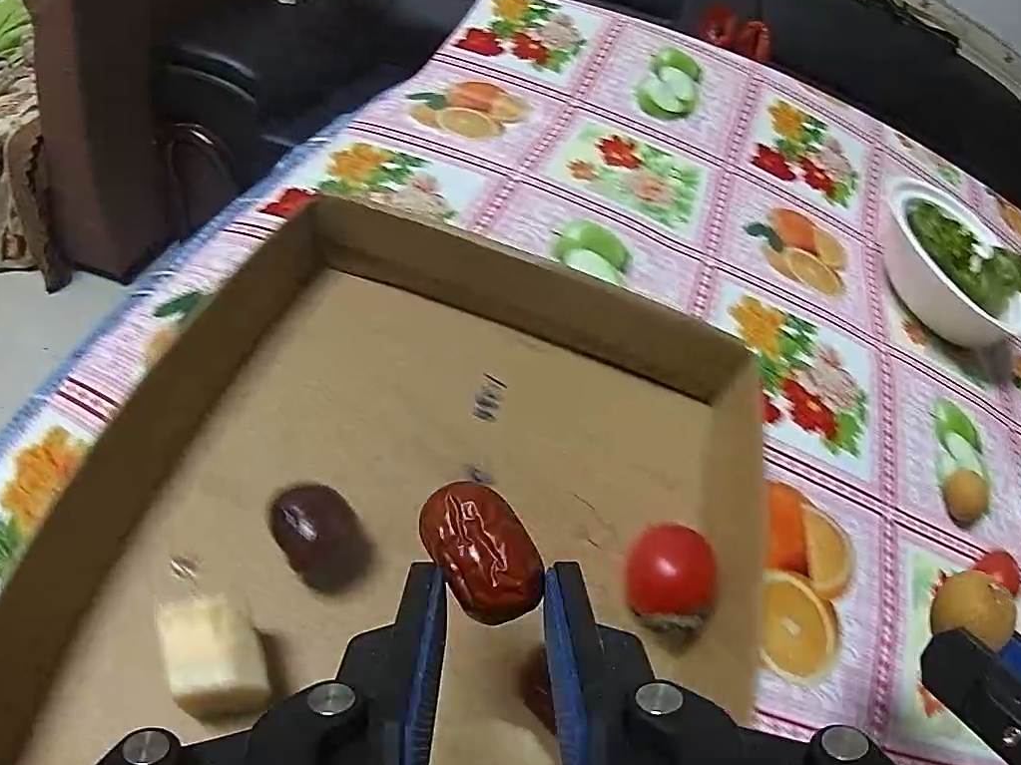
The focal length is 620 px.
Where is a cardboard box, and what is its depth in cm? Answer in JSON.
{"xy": [342, 360], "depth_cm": 24.3}
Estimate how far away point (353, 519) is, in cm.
18.6
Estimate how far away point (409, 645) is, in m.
0.094
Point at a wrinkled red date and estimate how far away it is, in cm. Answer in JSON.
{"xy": [470, 532], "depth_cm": 12.1}
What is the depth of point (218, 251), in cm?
27.4
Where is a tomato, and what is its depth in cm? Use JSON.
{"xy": [670, 572], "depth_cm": 18.6}
